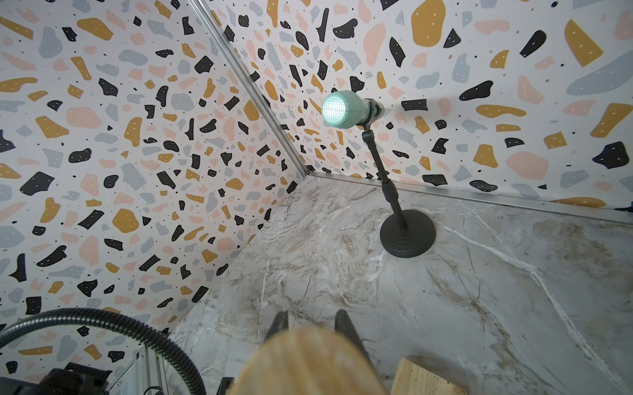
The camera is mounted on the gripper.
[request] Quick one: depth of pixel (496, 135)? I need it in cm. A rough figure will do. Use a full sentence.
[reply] From the viewpoint of this photo, pixel (496, 135) is 41 centimeters away.
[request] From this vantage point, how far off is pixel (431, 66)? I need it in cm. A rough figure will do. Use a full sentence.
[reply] From the lens, pixel (431, 66) is about 40 centimeters away.
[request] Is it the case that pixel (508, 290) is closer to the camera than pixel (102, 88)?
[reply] yes
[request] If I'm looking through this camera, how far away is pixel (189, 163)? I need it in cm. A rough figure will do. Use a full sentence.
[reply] The z-distance from the camera to pixel (189, 163) is 71 centimeters.
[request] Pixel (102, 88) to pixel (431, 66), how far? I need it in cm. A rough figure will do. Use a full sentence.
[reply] A string stretched from pixel (102, 88) to pixel (431, 66) would measure 78 centimeters.
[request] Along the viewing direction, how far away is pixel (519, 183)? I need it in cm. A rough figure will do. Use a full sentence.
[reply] Pixel (519, 183) lies at roughly 43 centimeters from the camera.
